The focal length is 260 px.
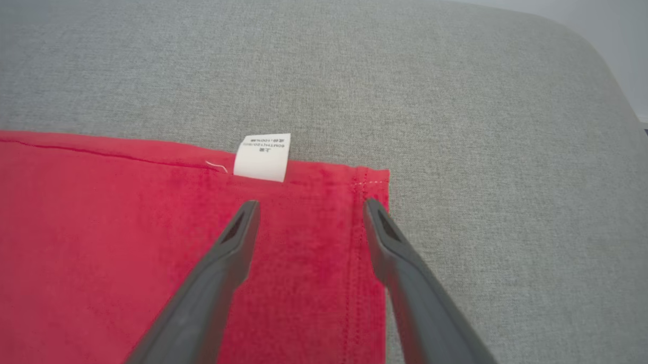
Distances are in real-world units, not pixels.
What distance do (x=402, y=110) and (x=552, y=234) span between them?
12.1 cm

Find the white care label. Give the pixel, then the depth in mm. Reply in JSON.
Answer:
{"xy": [262, 156], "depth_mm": 140}

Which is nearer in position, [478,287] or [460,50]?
[478,287]

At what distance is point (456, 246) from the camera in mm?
142

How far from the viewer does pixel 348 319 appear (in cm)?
11.3

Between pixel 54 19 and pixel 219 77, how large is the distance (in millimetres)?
150

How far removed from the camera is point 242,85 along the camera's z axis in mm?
173

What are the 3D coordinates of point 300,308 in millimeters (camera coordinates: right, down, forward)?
(-11, 57, 113)

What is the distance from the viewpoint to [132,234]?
5.01 inches

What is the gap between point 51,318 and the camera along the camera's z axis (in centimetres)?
10.4

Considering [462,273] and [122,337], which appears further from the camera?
[462,273]

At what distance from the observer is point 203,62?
7.08 inches

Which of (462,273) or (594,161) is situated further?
(594,161)

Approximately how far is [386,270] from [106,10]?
0.280 meters

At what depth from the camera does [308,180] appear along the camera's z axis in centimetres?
15.0

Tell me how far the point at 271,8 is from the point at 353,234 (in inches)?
7.85

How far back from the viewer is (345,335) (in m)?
0.110

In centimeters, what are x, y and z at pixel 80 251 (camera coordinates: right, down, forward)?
(-12.0, 3.4, 12.0)
